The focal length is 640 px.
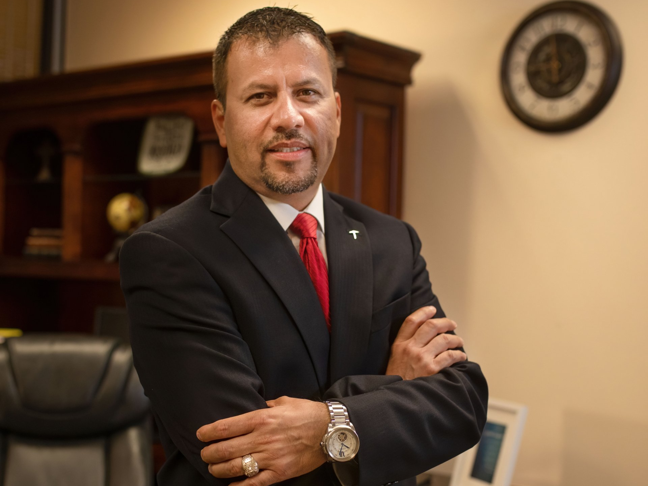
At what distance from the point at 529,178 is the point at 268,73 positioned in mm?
1532

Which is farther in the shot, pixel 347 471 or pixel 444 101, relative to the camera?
pixel 444 101

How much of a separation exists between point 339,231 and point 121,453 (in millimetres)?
1244

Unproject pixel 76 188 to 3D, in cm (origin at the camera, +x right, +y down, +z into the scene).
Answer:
(-127, -28, 329)

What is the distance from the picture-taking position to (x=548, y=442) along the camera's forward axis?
8.13 feet

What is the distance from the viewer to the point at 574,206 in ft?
7.93

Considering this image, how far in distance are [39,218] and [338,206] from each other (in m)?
2.97

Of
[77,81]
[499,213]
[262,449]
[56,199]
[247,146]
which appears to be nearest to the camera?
[262,449]

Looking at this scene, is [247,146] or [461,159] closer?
[247,146]

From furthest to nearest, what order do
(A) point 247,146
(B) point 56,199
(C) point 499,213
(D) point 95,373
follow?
(B) point 56,199, (C) point 499,213, (D) point 95,373, (A) point 247,146

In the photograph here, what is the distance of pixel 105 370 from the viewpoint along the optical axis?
2182mm

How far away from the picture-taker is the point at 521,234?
254 cm

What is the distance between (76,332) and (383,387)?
3.15 m

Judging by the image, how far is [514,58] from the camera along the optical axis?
2.51 meters

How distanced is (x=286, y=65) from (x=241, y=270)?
419 millimetres

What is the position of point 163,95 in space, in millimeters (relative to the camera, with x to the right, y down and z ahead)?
(-738, -679, 2959)

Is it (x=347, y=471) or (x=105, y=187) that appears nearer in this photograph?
(x=347, y=471)

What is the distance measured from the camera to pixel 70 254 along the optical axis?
10.8 feet

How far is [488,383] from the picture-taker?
8.70ft

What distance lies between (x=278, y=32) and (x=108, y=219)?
7.88ft

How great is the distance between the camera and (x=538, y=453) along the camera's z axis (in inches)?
98.4

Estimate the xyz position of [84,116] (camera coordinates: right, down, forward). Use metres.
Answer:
(-1.21, -0.64, 3.24)

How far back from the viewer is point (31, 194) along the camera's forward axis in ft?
12.7
